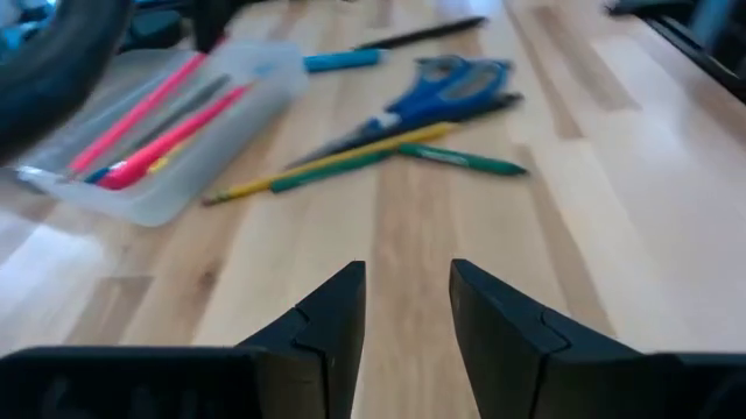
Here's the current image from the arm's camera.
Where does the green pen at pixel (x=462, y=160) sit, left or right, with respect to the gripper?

Right.

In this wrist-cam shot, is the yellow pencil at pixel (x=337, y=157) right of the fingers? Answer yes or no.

No.

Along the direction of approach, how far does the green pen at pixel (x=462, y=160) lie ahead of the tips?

Around 14.2 centimeters.

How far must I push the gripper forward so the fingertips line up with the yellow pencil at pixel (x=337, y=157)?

Around 16.5 centimeters.

